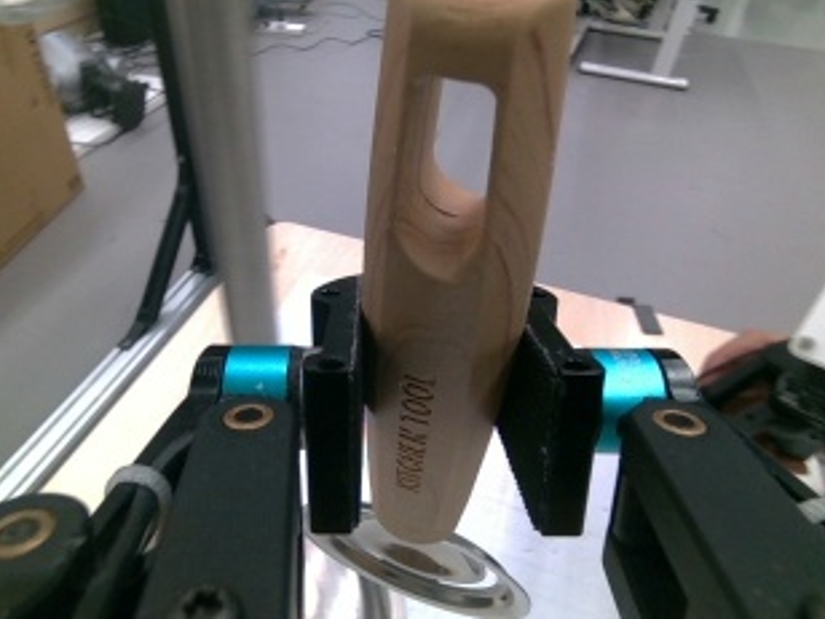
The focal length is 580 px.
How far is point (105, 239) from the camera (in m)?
1.678
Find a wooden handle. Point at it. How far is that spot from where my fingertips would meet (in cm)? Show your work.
Where the fingertips would meet: at (425, 330), depth: about 11.2 cm
Wooden handle: at (478, 28), depth: about 6.6 cm
Forward = object depth - fingertip depth = 6.6 - 11.2 = -4.6 cm
Right of the fingertips: about 0.2 cm
Down from the fingertips: about -3.7 cm
Distance = sqrt(forward^2 + right^2 + down^2) = sqrt((-4.6)^2 + 0.2^2 + (-3.7)^2) = 5.9 cm
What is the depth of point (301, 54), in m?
2.845
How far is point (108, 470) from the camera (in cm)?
46.9
